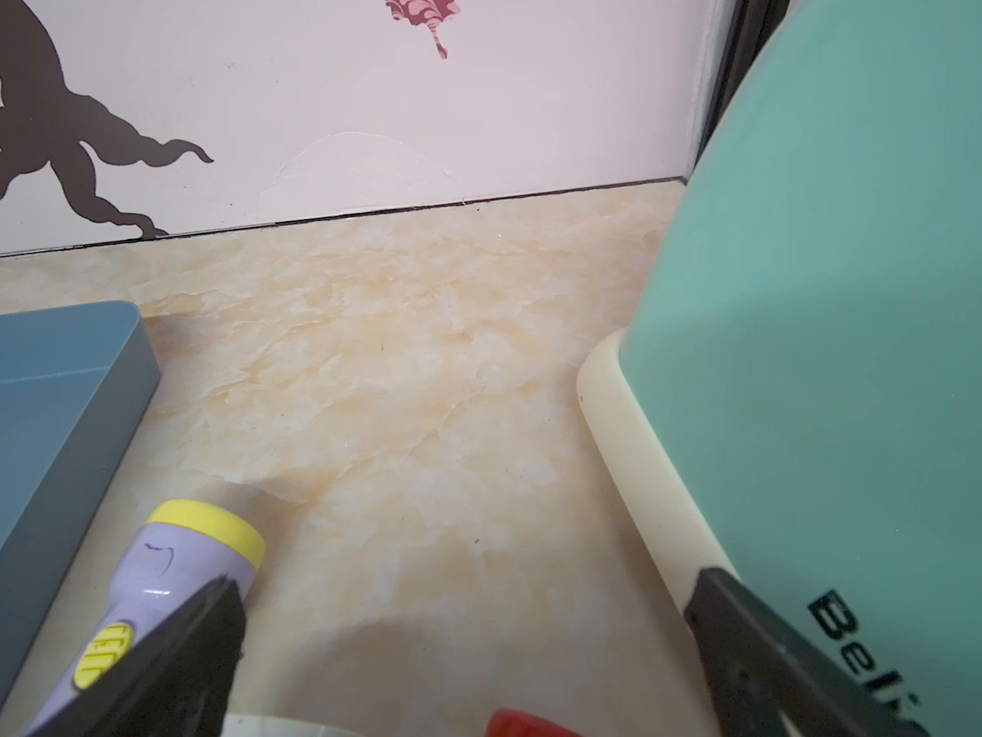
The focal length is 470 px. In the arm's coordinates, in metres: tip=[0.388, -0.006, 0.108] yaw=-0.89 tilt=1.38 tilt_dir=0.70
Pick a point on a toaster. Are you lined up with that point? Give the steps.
Toaster: pixel (937, 367)
Spot straight below the gripper: (487, 719)
Gap right in the image ≈ 0.091 m
Gap up in the image ≈ 0.023 m
Image right, in the arm's axes = (cos(yaw), sin(yaw)) = (cos(-0.89), sin(-0.89)) = (0.629, -0.777)
Image up, in the arm's axes = (-sin(yaw), cos(yaw)) = (0.777, 0.629)
Move = gap right × image right + gap up × image up = 0.091 × (0.629, -0.777) + 0.023 × (0.777, 0.629) = (0.075, -0.056) m
Goal = tip + move = (0.388, -0.006) + (0.075, -0.056) = (0.463, -0.062) m
Length of the move = √(0.075² + (-0.056)²) = 0.094 m
Lined up (within 0.02 m)? 0.094 ≥ 0.02, so no
